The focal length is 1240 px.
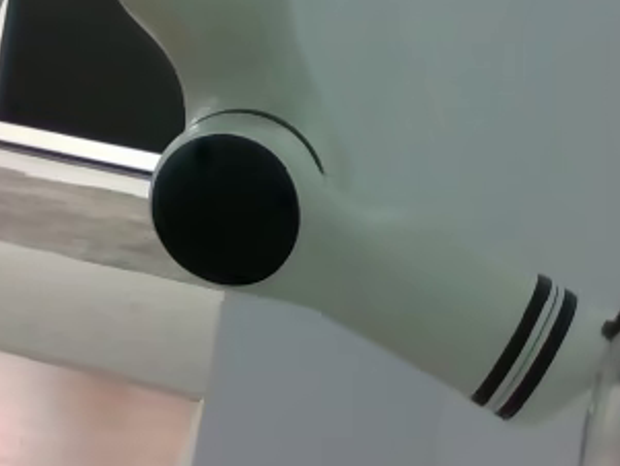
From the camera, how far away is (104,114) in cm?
459.2

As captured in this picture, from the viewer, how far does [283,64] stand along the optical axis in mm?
496

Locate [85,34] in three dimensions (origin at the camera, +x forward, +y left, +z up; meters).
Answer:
(4.598, 0.831, 0.736)

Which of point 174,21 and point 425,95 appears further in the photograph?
point 425,95

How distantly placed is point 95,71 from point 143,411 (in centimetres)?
153.5

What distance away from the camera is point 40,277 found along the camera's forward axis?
4269 millimetres

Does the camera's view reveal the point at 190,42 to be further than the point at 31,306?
No

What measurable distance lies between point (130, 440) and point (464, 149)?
2.63 m

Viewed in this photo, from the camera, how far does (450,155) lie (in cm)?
78.8

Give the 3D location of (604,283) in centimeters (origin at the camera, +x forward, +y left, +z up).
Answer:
(76.2, -18.0, -3.1)

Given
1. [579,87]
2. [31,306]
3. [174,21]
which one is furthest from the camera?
[31,306]

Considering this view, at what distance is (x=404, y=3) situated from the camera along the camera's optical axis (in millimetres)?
796

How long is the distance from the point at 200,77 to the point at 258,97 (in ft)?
0.08

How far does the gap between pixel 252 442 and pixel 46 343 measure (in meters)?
3.21

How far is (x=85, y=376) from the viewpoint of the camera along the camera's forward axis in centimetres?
376.1

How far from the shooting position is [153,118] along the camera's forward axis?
14.867ft

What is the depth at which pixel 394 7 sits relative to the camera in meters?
0.80

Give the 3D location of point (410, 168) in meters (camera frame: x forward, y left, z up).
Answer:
(0.796, -0.065, 0.041)

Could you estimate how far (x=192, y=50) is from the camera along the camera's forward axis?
1.594 feet

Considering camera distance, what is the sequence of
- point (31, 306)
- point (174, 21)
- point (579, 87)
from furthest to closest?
point (31, 306) → point (579, 87) → point (174, 21)

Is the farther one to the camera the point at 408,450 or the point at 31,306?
the point at 31,306

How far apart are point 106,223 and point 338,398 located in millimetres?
3923

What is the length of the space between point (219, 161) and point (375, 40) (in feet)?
1.16
